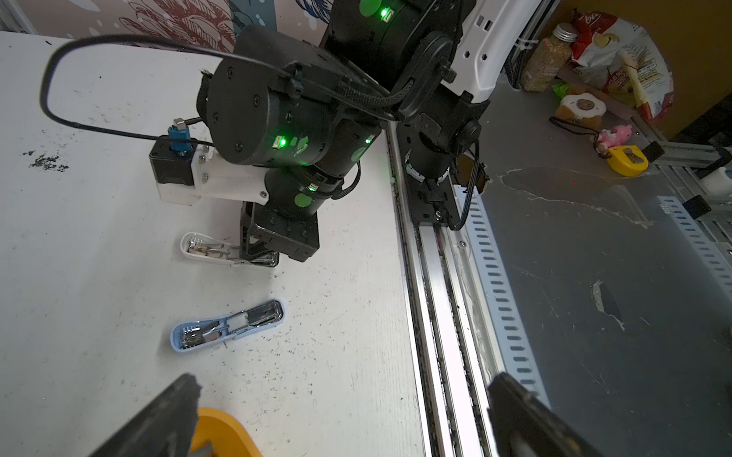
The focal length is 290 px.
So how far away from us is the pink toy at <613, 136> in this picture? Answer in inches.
Roughly 22.7 in.
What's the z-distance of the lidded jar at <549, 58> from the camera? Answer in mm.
Roughly 604 mm.
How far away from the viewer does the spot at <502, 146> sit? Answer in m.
Roughly 0.553 m.
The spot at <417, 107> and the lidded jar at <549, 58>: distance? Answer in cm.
Roughly 56.4 cm.
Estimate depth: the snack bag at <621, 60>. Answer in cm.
Roughly 58.2 cm.
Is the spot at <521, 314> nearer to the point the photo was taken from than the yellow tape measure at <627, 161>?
Yes.
